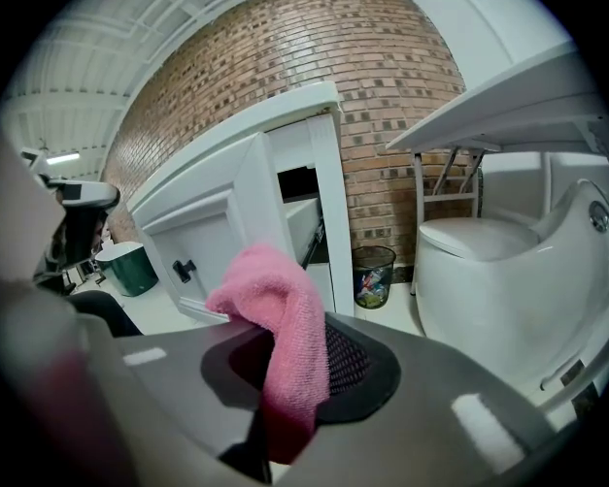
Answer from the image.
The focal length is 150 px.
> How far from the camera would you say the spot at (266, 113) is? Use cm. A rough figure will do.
about 22 centimeters
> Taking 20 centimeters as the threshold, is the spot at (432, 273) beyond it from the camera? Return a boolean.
true
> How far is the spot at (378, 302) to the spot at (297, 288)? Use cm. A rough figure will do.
about 78 centimeters
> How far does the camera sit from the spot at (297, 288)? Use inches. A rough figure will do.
about 3 inches
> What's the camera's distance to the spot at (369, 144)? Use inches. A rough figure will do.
about 23 inches
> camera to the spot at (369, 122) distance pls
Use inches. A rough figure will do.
about 22 inches
